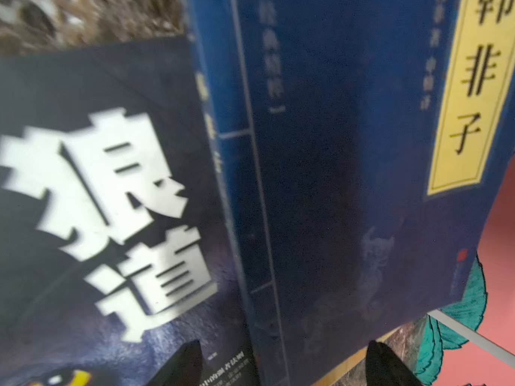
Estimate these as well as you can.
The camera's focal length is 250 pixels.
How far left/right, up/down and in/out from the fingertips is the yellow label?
8.0 cm right / 11.0 cm up / 5.2 cm forward.
